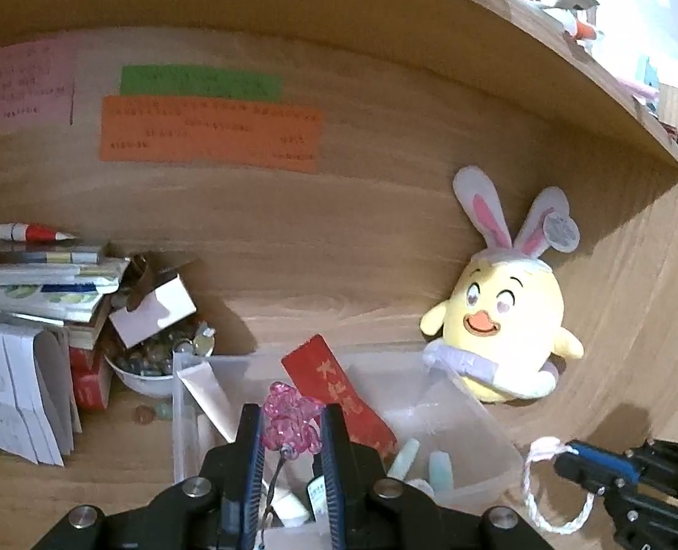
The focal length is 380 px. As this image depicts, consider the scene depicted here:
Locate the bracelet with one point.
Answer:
(548, 501)

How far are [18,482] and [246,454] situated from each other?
283 millimetres

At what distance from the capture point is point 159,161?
31.1 centimetres

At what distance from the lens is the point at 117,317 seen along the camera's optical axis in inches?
11.00

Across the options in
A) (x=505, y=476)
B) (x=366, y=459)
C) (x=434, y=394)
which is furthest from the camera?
(x=434, y=394)

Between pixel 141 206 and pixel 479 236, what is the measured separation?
41.1cm

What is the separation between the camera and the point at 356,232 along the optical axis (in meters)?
0.423

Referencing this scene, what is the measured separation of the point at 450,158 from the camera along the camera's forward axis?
1.381 feet

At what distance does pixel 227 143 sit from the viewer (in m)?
0.330

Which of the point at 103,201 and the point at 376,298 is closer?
the point at 103,201

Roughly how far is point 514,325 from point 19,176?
531mm

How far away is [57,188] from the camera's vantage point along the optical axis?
27.8 cm

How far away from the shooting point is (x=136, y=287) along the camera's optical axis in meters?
0.275

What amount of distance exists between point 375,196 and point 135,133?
256mm

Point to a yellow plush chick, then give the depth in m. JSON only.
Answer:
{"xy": [503, 324], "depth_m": 0.386}

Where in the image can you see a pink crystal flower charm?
[287,423]

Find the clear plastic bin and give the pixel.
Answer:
(490, 427)

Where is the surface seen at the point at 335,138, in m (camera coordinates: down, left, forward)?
(-0.139, 0.001, 0.366)

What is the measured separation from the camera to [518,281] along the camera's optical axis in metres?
0.391

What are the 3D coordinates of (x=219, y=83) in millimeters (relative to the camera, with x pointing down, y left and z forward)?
(-179, 102, 301)

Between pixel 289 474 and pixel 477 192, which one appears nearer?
pixel 289 474
